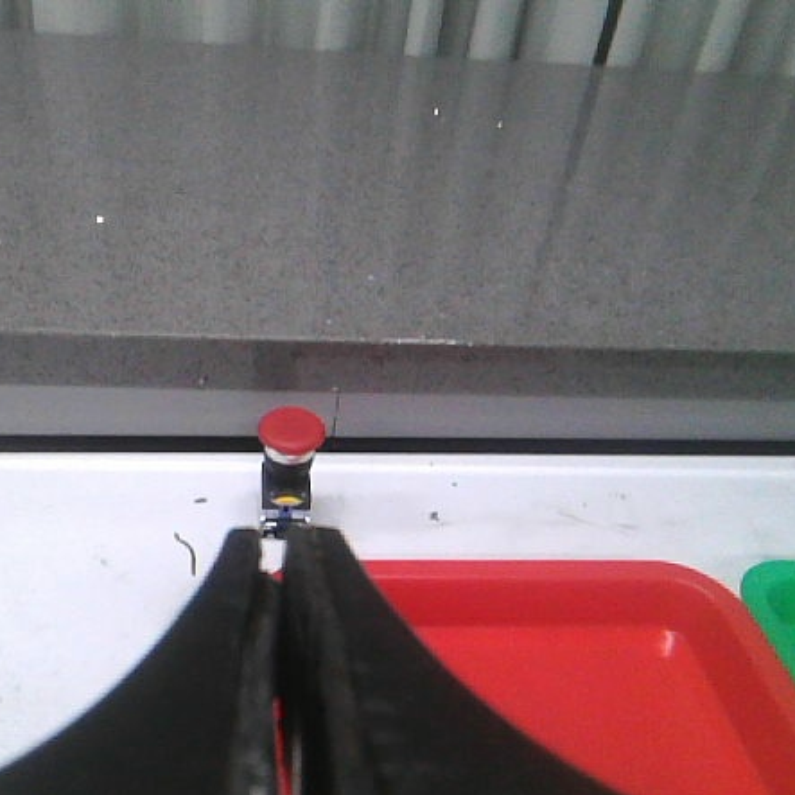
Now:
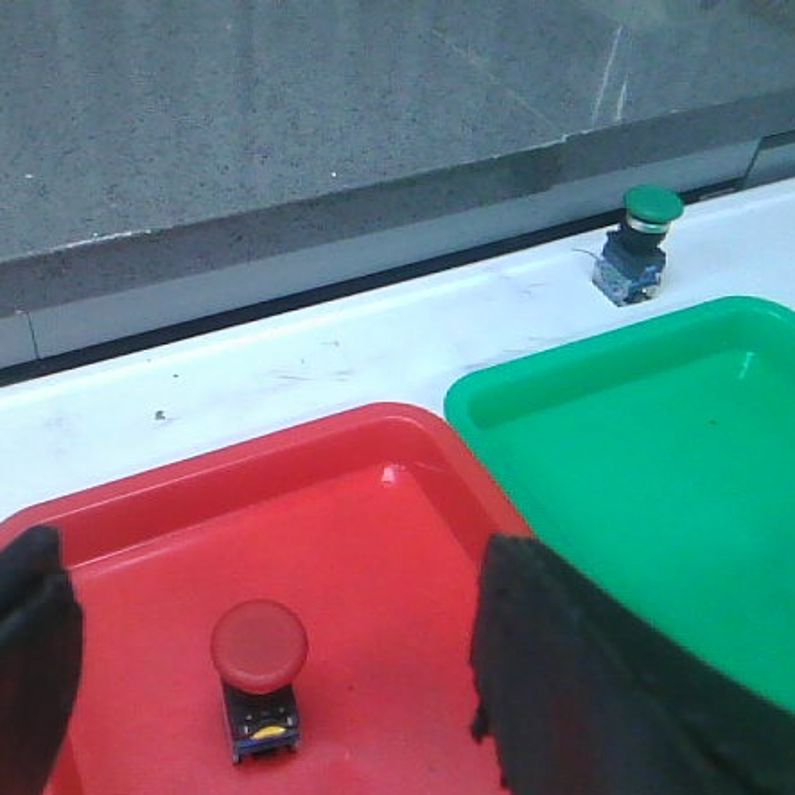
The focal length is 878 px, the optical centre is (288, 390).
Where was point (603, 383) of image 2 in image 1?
out of view
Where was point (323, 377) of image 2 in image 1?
[605, 526]
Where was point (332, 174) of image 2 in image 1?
[659, 333]
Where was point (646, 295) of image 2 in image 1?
out of view
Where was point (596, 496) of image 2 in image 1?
out of view
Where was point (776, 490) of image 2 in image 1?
out of view
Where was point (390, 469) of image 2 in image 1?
[668, 633]
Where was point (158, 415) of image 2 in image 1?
[433, 515]
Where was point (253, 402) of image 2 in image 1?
[529, 530]
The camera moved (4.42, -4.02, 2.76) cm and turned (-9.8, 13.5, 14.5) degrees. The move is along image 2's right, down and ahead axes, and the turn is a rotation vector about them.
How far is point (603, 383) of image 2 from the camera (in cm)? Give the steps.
Match in image 1: out of view, so can't triangulate
Depth: about 55.7 cm
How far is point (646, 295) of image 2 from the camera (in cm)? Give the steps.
Match in image 1: out of view, so can't triangulate
Depth: about 63.2 cm
